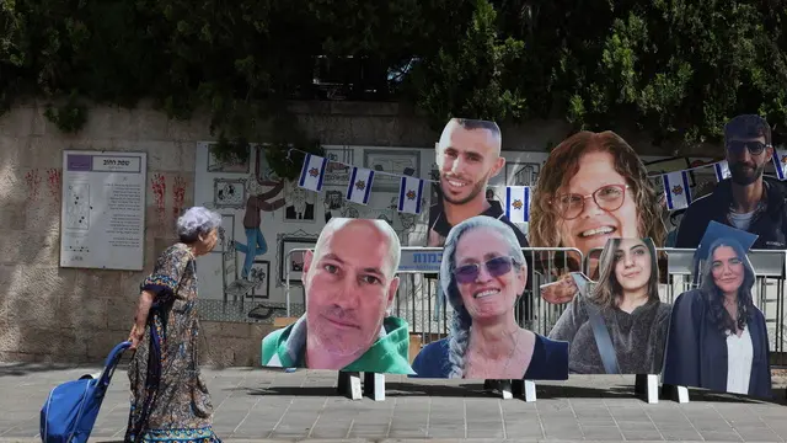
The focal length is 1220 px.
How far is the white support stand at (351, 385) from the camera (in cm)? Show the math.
Edge pixels: (350, 372), (350, 399)
Physical size: about 23.1 cm
Size in pixels = 399 - 372 = 27 px
Distance = focal length * physical size / size in pixels = 1220 * 23.1 / 27 = 1043.8 cm
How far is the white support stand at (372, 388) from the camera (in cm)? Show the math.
Edge pixels: (373, 372), (373, 400)
Physical size: about 23.6 cm
Size in pixels = 400 - 372 = 28 px
Distance = focal length * physical size / size in pixels = 1220 * 23.6 / 28 = 1028.3 cm
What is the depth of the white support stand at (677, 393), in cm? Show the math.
Edge pixels: (661, 391), (689, 395)
Physical size: about 24.0 cm
Size in pixels = sqrt((689 - 661)^2 + (395 - 391)^2) = 28 px
Distance = focal length * physical size / size in pixels = 1220 * 24.0 / 28 = 1045.7 cm
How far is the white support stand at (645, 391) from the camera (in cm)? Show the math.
Edge pixels: (649, 374), (649, 403)
Physical size: about 24.7 cm
Size in pixels = 403 - 374 = 29 px
Distance = focal length * physical size / size in pixels = 1220 * 24.7 / 29 = 1039.1 cm
